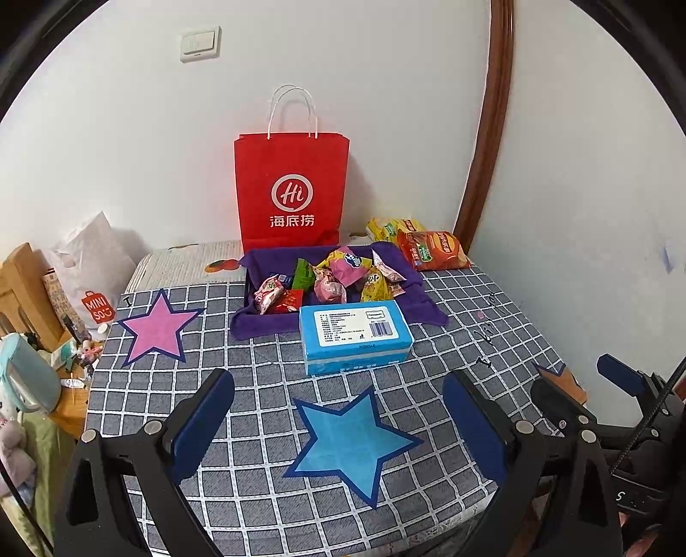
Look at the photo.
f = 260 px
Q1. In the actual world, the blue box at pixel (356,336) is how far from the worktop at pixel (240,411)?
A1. 18.8 cm.

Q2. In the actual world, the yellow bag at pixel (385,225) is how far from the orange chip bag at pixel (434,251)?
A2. 14.2 cm.

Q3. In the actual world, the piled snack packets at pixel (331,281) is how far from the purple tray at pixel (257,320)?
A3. 14.7 cm.

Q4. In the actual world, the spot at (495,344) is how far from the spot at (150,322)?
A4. 65.2 cm.

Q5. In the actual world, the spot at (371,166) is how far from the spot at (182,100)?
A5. 50.1 cm.

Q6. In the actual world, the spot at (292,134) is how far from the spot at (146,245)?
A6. 47.3 cm.

